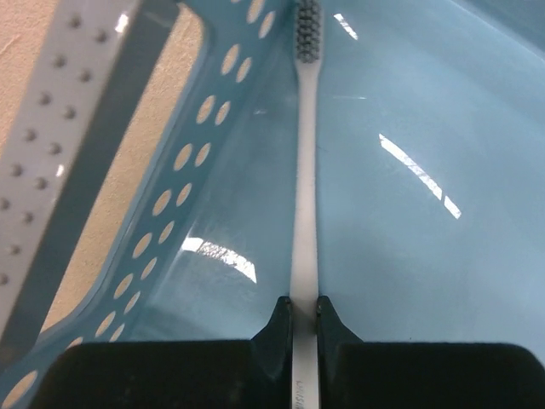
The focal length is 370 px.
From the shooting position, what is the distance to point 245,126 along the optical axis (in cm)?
13.8

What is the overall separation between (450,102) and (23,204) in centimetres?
12.9

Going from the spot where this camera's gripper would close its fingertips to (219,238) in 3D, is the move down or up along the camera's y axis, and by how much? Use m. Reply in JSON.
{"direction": "up", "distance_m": 0.025}

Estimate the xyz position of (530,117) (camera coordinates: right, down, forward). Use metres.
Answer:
(0.095, -0.032, 0.126)

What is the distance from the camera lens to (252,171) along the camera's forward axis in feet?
0.47

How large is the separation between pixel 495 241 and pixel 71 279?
0.572 ft

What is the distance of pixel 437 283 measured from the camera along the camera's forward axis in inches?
5.63

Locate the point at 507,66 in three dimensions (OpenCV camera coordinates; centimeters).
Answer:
(8.3, -4.9, 12.3)

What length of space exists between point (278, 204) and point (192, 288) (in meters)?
0.05

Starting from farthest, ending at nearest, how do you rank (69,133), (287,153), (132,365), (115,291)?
1. (287,153)
2. (115,291)
3. (69,133)
4. (132,365)

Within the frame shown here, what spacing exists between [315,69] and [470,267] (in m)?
0.10

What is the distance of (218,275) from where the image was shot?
0.15 meters

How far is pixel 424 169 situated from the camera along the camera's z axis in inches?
5.30

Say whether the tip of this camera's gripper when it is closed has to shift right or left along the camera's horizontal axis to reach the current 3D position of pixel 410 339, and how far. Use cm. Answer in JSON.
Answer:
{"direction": "right", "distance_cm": 4.4}

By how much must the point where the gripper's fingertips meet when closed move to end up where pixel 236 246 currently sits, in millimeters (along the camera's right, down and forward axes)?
(-28, -21, 4)

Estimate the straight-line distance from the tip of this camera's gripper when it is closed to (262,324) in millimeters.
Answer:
23

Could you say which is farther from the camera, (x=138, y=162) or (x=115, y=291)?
(x=138, y=162)

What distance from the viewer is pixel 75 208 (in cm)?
6.7

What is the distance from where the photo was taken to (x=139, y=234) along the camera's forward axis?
0.10 m

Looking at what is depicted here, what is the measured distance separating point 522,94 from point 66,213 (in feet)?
0.47

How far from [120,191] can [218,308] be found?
0.199 feet

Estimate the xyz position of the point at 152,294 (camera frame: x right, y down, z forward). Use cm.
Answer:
(-4.8, 3.6, 15.5)

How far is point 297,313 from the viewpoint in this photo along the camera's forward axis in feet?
0.46

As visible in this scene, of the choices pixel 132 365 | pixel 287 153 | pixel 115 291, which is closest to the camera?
pixel 132 365

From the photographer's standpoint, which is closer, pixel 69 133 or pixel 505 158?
pixel 69 133

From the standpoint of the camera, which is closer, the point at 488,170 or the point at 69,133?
the point at 69,133

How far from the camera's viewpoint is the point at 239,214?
146 millimetres
